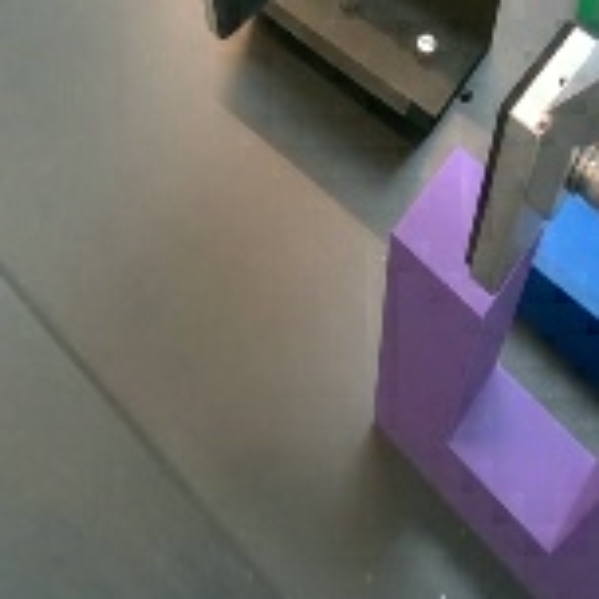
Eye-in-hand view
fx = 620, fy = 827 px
Calculate the distance from the spot at (x=289, y=545) to the spot at (x=234, y=104). (in centimetres)
17.0 cm.
Range to the spot at (x=128, y=61) (centimetres)?
33.5 cm.
camera to the spot at (x=135, y=541) distance pls
(in centimetres)
20.8 cm.
Need to know if the spot at (x=234, y=104) is further from the camera than the spot at (x=289, y=545). Reply YES or NO.
YES.
Say which is more distant from the camera: the spot at (x=372, y=332) or the spot at (x=411, y=565).
The spot at (x=372, y=332).
So how far away from us is the spot at (x=415, y=593) in this picture (centimetres)?
22.5 cm.
